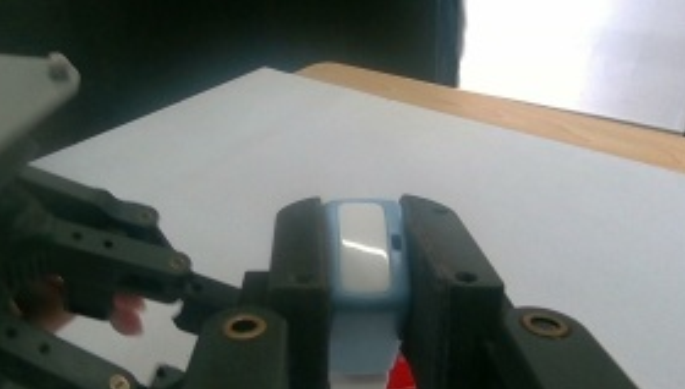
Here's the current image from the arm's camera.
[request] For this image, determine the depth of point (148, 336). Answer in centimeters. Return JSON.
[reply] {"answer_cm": 28.6}
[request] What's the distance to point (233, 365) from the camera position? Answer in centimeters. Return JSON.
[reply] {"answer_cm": 6.1}
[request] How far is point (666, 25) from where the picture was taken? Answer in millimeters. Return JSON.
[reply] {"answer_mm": 1466}
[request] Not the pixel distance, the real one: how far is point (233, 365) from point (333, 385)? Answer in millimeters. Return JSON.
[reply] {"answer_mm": 48}
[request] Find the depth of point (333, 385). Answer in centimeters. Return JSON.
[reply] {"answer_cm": 10.4}
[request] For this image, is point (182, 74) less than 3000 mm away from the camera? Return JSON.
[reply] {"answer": true}
